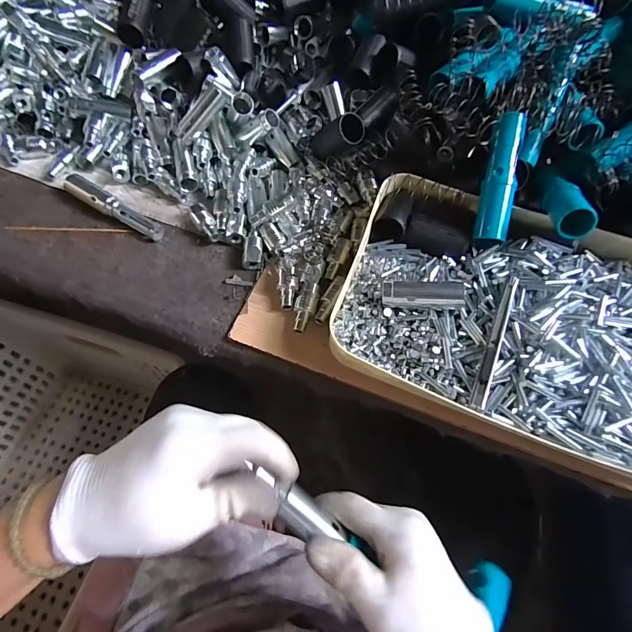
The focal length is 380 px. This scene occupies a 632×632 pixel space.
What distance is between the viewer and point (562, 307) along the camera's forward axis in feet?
1.063

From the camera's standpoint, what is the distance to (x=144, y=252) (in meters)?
0.412

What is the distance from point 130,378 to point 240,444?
0.815 metres

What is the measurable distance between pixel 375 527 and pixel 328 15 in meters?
0.593

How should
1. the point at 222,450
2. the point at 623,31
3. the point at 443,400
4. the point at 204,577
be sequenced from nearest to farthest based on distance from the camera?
the point at 222,450, the point at 443,400, the point at 204,577, the point at 623,31

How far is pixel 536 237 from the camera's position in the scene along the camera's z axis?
372mm

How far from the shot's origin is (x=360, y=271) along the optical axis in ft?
1.218

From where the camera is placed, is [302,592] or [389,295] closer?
[389,295]

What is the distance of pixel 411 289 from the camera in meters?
0.333

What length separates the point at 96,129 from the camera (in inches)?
17.73

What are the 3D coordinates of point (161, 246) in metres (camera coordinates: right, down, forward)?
(-0.169, -0.076, 0.417)

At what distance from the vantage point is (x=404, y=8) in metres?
0.420

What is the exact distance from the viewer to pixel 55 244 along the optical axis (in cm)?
41.1

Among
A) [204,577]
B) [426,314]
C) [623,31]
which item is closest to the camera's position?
[426,314]

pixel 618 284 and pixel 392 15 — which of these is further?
pixel 392 15

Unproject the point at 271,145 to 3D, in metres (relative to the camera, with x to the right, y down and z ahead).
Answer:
(-0.054, -0.210, 0.470)

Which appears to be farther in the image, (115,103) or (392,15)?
(115,103)

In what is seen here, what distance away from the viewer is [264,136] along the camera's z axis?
460mm

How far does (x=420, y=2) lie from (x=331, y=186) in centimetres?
21.7

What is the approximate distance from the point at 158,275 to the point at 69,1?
41.3cm

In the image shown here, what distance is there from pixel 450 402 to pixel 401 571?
12.5 cm

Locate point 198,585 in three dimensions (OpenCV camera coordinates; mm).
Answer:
(-118, 272, 385)

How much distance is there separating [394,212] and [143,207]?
28.6 cm
